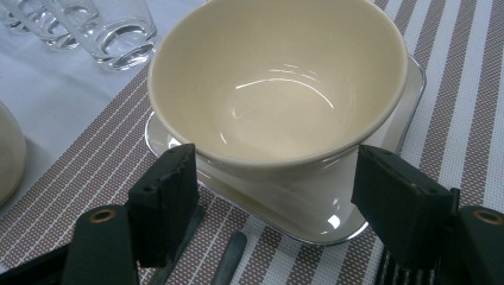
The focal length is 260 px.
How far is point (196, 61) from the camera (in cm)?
15.7
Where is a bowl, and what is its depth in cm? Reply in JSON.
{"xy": [277, 73], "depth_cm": 18.2}
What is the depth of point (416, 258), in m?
0.069
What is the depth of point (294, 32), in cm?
16.7
